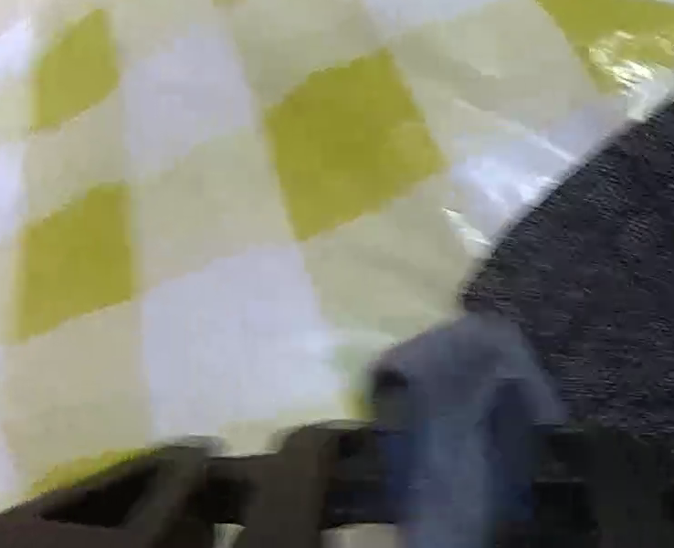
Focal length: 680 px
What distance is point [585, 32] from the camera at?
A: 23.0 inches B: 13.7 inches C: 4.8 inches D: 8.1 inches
D
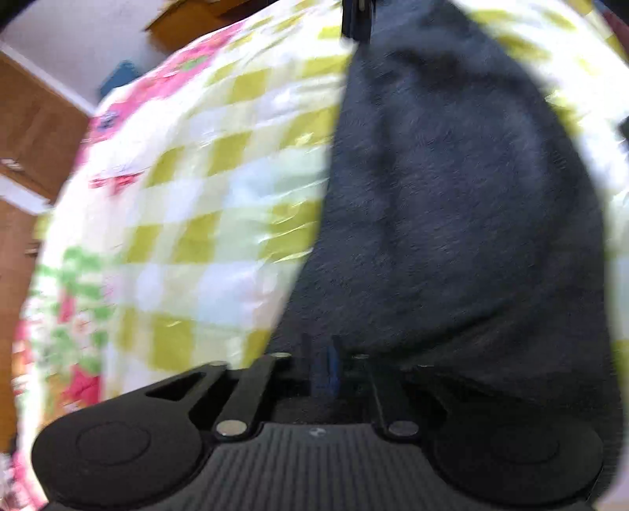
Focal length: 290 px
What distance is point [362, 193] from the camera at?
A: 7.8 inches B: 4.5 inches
A
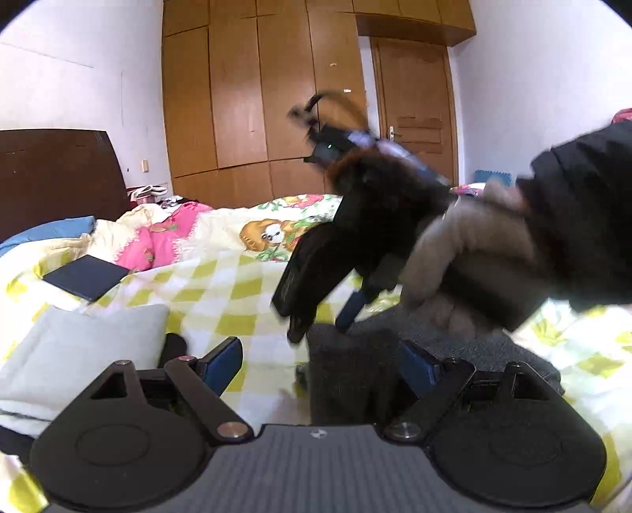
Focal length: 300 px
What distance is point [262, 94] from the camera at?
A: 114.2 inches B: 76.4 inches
B
